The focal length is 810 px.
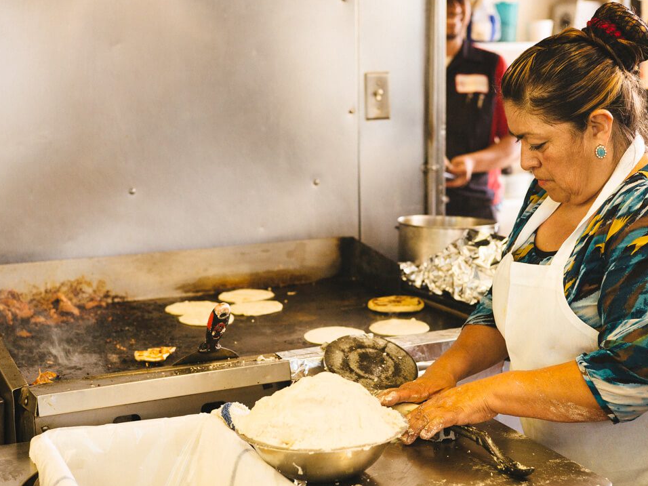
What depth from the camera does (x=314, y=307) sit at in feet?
9.16

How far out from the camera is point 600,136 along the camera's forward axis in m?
1.61

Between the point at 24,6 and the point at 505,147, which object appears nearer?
the point at 24,6

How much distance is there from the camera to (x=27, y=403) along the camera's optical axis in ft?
5.76

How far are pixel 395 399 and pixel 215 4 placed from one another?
190 cm

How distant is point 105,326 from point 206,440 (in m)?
1.15

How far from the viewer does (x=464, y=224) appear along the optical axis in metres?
3.10

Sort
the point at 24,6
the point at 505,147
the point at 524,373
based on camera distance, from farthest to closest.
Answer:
1. the point at 505,147
2. the point at 24,6
3. the point at 524,373

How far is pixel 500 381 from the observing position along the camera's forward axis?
155 cm

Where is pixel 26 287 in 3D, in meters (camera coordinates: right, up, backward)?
(-1.01, -0.15, -2.78)

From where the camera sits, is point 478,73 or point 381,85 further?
point 478,73

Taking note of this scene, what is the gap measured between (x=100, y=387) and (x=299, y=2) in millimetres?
1932

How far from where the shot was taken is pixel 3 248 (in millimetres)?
2835

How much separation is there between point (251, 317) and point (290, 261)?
54 centimetres

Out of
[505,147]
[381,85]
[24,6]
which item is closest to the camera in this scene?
[24,6]

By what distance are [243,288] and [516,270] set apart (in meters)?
1.54

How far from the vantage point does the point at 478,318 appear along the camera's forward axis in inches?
77.7

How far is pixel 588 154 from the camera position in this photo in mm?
1627

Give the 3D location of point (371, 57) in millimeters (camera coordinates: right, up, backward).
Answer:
(194, 761, -3313)

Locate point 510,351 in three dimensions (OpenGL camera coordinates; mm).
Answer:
(414, -240, -1775)

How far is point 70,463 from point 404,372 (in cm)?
78

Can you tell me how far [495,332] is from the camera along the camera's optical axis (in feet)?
6.38

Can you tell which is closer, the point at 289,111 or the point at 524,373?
the point at 524,373
